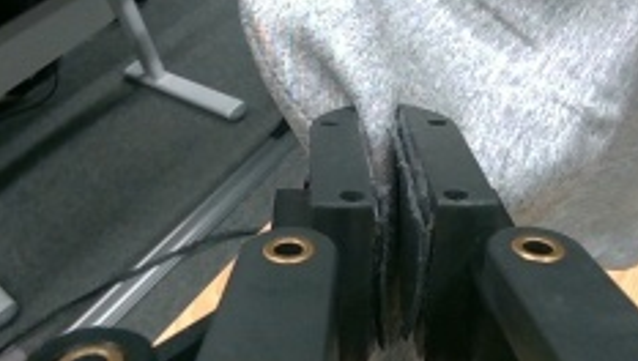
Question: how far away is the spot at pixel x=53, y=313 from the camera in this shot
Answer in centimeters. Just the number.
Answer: 132.6

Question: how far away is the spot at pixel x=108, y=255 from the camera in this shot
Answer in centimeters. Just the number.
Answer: 141.6

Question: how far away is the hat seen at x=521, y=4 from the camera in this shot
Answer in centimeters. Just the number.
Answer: 16.3

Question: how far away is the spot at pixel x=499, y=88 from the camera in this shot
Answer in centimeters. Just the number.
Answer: 15.9

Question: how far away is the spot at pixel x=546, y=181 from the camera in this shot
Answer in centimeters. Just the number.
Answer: 15.8

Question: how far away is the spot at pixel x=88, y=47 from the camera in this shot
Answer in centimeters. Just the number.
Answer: 214.0

